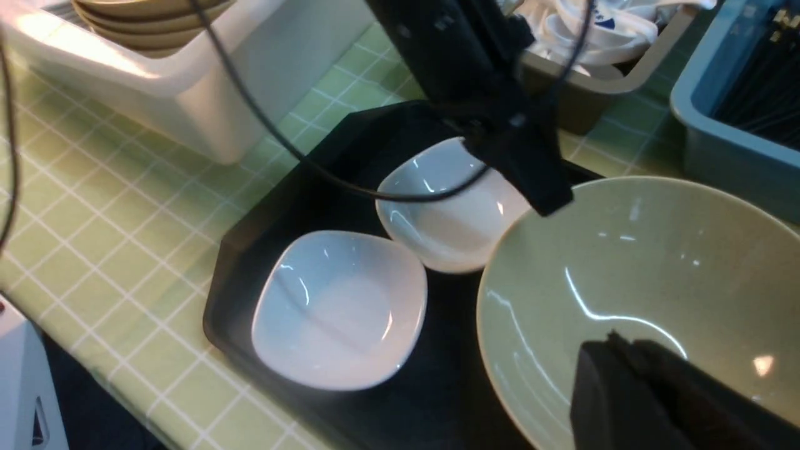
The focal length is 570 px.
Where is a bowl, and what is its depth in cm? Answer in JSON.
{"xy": [340, 310], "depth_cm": 45.7}
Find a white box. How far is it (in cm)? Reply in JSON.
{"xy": [284, 36], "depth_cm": 52.0}
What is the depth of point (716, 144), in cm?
42.5
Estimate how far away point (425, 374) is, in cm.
42.7
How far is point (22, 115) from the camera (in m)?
0.623
